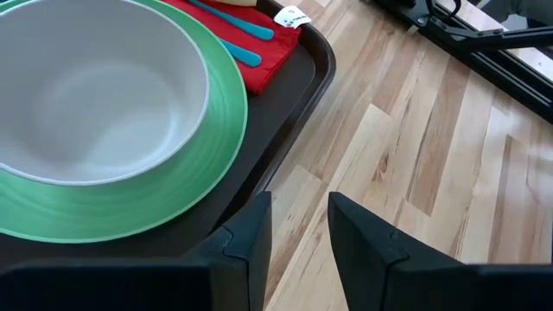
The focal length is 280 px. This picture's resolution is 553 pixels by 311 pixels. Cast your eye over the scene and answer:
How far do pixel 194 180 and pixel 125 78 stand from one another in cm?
13.1

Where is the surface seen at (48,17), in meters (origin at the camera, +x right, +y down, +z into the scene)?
(-0.189, -0.116, 0.228)

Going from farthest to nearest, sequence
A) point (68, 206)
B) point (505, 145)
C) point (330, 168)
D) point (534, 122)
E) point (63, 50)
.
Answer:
point (534, 122), point (505, 145), point (330, 168), point (63, 50), point (68, 206)

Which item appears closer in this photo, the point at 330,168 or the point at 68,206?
the point at 68,206

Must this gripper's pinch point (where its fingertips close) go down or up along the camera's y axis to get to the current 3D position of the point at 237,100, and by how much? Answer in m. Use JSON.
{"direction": "up", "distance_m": 0.078}

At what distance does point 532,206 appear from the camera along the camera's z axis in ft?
1.319

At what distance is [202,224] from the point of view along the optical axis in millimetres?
264

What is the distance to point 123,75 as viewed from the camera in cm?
27.7

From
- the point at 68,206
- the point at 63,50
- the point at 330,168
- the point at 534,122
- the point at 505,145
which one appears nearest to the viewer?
the point at 68,206

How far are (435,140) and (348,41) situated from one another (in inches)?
7.74

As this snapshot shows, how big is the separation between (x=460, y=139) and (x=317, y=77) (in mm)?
237

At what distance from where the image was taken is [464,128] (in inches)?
16.76

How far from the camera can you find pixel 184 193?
0.238 metres

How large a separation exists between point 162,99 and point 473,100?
476 mm

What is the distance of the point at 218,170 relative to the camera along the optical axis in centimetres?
25.0

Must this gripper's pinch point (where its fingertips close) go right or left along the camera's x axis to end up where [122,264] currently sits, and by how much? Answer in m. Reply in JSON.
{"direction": "left", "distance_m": 0.030}

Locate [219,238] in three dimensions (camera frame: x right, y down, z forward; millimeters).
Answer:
(-15, 20, 68)

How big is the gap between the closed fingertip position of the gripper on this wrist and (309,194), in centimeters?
20.5

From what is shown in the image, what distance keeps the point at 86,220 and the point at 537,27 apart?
24.58 inches

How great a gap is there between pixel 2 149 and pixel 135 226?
0.112m

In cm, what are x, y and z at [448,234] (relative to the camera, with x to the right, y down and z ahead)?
(21.1, 9.4, 34.3)

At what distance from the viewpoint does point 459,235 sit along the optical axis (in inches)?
13.64

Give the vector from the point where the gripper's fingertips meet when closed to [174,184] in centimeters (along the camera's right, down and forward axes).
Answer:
(-10.4, 0.4, 14.0)

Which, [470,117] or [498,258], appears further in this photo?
[470,117]

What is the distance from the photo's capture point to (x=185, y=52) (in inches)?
9.82

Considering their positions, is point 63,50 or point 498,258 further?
point 498,258

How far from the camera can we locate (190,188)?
9.49 inches
